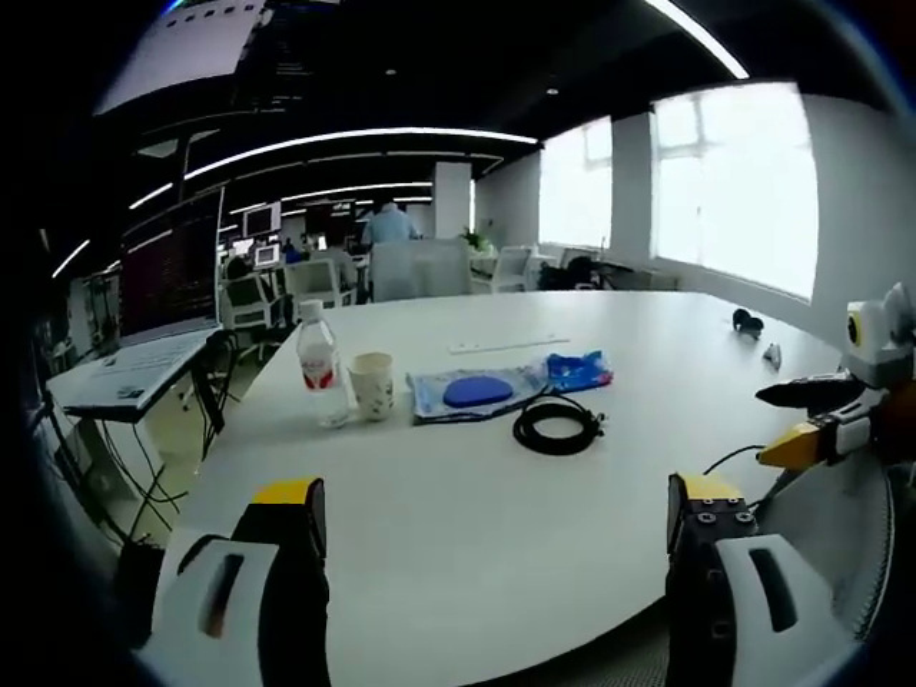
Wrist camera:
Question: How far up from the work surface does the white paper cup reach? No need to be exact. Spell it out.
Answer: eight centimetres

